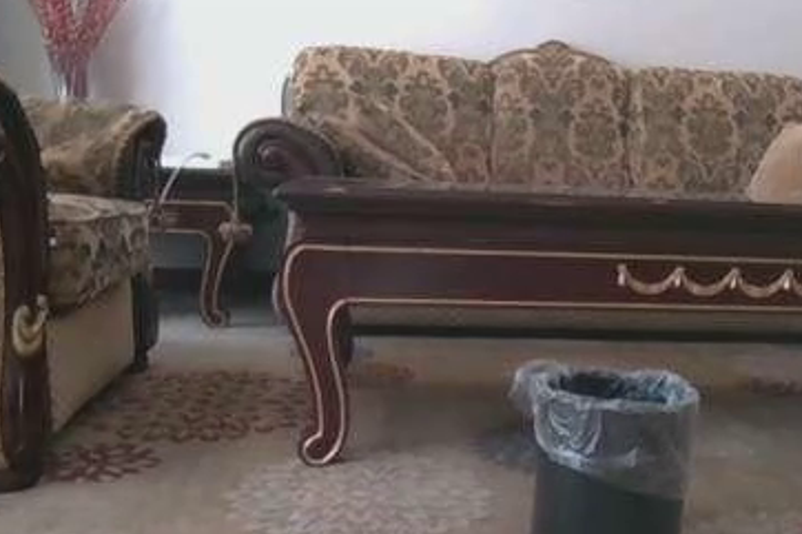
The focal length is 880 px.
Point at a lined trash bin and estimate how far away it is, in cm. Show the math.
Location: (610, 428)
Edge pixels: (537, 473), (687, 485)
Size in pixels = sqrt((687 - 537)**2 + (485 - 473)**2) = 150 px
True size ~ 20.2 cm
Distance = focal length * true size / size in pixels = 880 * 20.2 / 150 = 118.5 cm
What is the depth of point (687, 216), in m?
1.553
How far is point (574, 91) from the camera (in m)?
3.278
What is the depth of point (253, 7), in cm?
332.3
